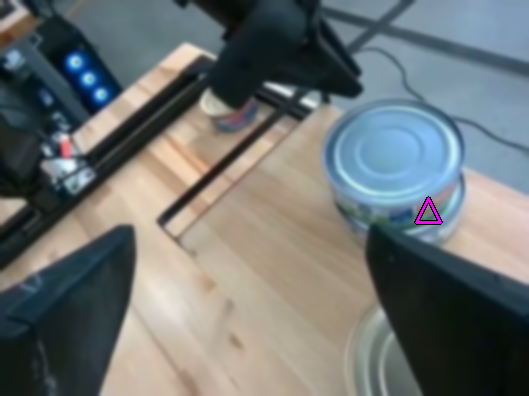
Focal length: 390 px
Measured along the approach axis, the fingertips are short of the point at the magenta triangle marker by 11.8cm.
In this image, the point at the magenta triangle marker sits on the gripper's right.
